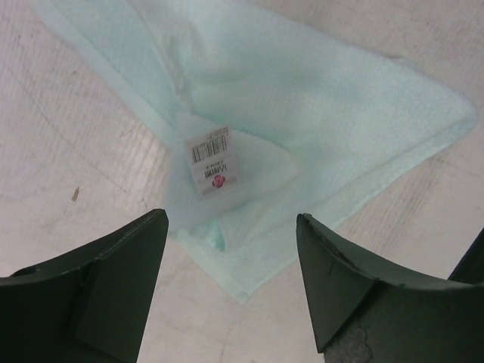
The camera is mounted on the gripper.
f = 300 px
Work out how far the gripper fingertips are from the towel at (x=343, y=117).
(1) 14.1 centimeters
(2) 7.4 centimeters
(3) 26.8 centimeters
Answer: (1) 14.1 centimeters
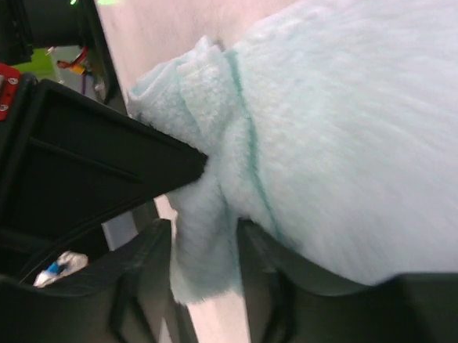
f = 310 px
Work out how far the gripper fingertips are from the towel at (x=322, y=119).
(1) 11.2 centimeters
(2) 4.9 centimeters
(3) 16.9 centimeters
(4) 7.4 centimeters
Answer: (4) 7.4 centimeters
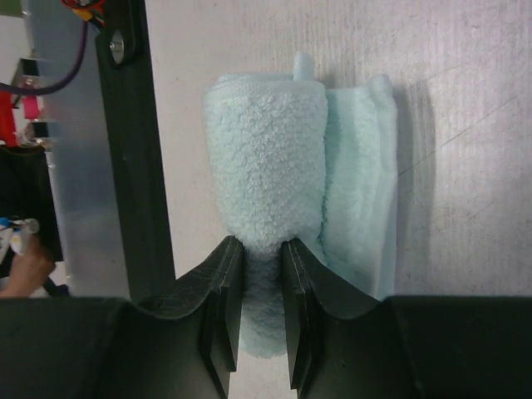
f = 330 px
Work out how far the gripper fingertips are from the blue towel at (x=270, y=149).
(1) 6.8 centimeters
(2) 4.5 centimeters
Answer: (2) 4.5 centimeters
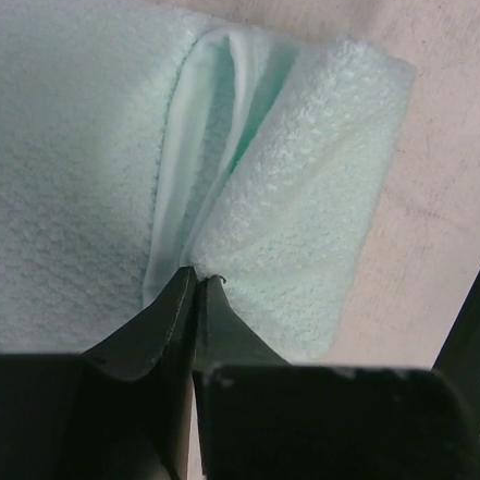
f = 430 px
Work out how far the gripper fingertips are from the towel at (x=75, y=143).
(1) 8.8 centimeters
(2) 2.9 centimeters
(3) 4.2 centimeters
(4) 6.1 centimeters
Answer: (4) 6.1 centimeters
